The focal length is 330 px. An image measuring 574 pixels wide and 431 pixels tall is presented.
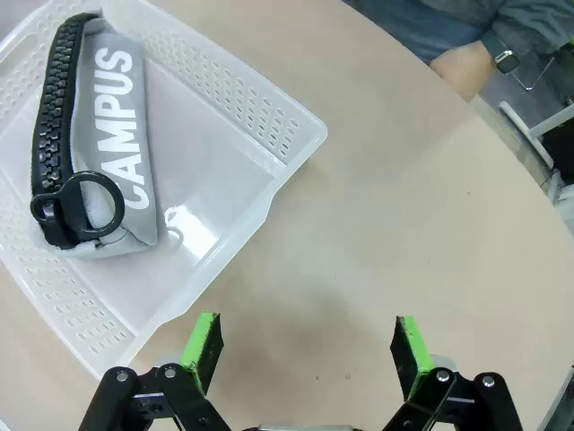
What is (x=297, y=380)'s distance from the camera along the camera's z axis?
0.770 ft

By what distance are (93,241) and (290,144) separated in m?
0.154

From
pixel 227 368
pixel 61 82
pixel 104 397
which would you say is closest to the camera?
pixel 104 397

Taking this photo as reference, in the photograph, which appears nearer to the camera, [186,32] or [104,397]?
[104,397]

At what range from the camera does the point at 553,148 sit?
932 mm

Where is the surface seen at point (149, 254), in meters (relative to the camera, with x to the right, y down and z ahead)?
(-0.108, 0.024, 0.252)

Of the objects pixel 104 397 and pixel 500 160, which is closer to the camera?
pixel 104 397

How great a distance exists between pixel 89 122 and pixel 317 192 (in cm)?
18.8

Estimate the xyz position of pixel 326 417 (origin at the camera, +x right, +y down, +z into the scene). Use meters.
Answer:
(0.036, 0.152, 0.229)

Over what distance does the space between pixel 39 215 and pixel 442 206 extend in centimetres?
29.8

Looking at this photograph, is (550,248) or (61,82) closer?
(61,82)

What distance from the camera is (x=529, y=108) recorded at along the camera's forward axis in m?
1.046

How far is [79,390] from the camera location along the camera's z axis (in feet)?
0.768

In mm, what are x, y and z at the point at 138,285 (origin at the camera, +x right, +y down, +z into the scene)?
(-116, 49, 246)

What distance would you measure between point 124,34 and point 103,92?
7.3 cm

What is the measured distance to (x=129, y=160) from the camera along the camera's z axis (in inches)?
8.93

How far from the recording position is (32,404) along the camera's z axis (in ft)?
0.753

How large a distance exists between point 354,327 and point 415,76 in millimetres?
236

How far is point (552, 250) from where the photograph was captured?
246 millimetres

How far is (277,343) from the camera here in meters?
0.240

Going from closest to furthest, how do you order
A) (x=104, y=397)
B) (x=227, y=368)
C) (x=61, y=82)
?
(x=104, y=397) < (x=61, y=82) < (x=227, y=368)

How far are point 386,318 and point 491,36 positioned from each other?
12.67 inches

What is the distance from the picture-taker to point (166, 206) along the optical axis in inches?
10.06
